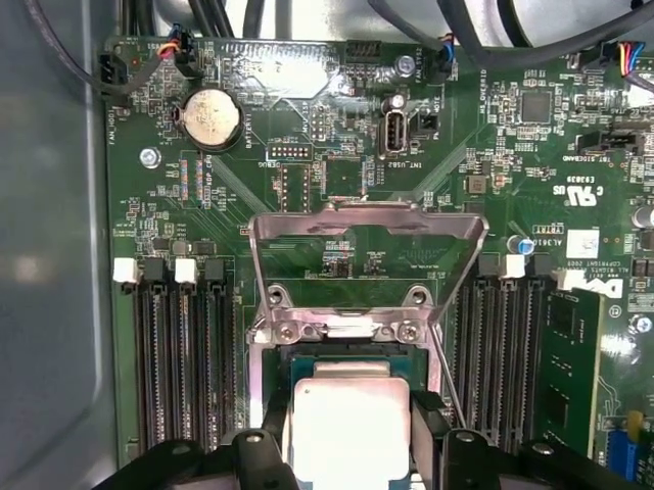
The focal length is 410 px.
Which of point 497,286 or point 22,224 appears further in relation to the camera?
point 497,286

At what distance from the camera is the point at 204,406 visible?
160 mm

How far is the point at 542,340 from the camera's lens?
159mm

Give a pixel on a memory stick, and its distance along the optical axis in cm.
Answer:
(567, 369), 14.4 cm

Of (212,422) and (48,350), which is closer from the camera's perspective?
(48,350)

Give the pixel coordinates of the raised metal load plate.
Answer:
[368,217]

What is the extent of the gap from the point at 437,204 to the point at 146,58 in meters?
0.123

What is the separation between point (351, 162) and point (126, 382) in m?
0.123

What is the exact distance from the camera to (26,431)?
113 mm

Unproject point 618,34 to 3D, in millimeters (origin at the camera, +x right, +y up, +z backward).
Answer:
(107, 79, -146)

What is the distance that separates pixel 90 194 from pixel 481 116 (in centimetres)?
15.0

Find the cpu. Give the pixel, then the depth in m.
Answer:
(349, 423), 0.149 m

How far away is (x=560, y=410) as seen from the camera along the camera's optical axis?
14.8 centimetres

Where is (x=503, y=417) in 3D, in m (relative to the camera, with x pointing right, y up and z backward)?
(0.073, -0.068, -0.165)

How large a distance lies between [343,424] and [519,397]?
7.4cm

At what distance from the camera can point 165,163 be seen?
0.152 metres

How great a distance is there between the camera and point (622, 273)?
0.540 feet

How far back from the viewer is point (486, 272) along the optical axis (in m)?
0.145

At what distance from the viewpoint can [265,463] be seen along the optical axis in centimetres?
9.5
